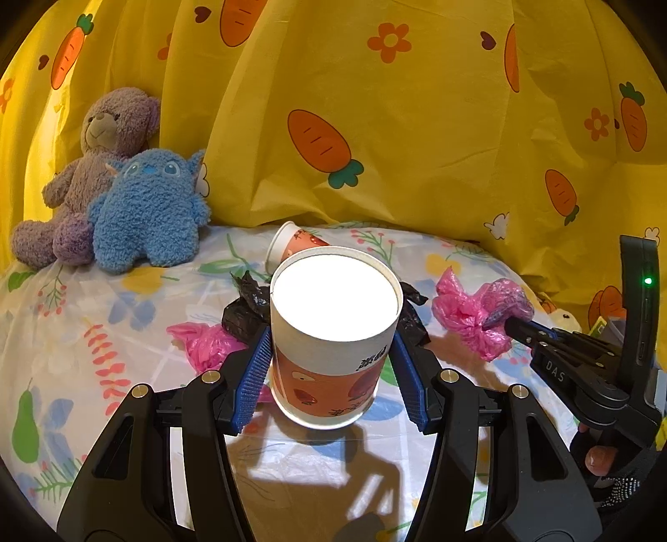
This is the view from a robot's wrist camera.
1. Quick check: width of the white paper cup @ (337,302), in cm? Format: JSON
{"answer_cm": 4.8}
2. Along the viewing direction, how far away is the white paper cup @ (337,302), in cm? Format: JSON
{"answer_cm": 10.0}
